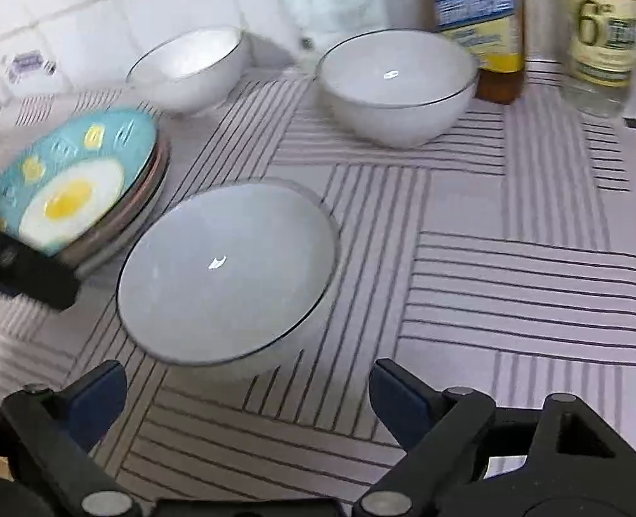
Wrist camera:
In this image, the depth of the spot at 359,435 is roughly 9.0 in.
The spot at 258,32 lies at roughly 18.9 in from the camera.
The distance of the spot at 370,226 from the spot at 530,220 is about 4.4 in.
